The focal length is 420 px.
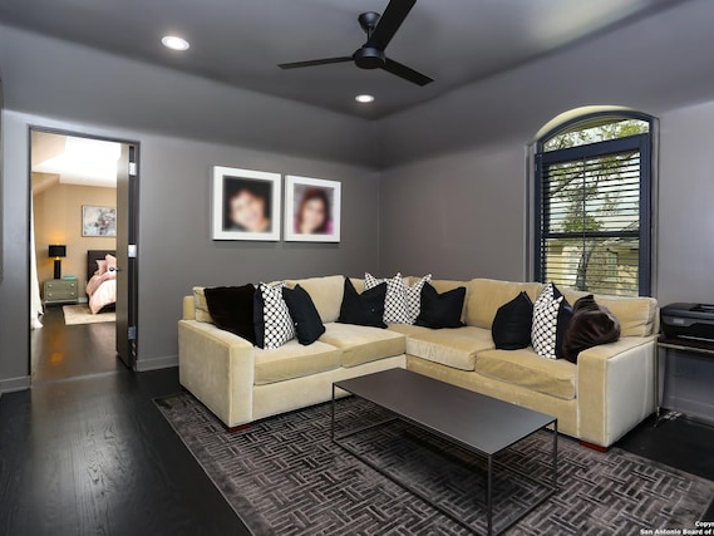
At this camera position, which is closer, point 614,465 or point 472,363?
point 614,465

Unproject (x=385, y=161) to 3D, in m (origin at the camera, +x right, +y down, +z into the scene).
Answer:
(0.37, -1.38, 5.48)

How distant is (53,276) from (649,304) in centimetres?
924

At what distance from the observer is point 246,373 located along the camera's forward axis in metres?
2.72

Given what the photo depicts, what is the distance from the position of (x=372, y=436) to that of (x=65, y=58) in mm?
3492

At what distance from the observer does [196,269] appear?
4.31 metres

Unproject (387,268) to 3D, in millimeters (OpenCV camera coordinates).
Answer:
(401, 0, 5696)

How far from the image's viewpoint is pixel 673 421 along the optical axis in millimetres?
3047

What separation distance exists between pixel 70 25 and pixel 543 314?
3802mm

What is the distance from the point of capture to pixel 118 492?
2.03 m

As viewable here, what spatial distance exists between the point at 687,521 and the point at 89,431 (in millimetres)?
3285

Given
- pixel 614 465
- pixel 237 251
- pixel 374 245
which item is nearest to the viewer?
pixel 614 465

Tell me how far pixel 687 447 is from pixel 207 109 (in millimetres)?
4484

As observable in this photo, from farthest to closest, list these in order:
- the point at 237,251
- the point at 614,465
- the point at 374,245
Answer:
the point at 374,245, the point at 237,251, the point at 614,465

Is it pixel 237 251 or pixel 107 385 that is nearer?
pixel 107 385

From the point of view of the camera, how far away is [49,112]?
3.40 m

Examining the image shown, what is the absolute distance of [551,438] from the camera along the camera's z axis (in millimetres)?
2706

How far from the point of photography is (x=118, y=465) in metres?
2.29

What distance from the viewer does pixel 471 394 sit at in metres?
2.47

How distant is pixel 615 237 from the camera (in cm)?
363

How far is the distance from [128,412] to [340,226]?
3173 mm

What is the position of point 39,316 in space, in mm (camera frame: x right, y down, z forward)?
(-5092, 785, 6656)

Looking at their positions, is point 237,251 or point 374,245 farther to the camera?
point 374,245
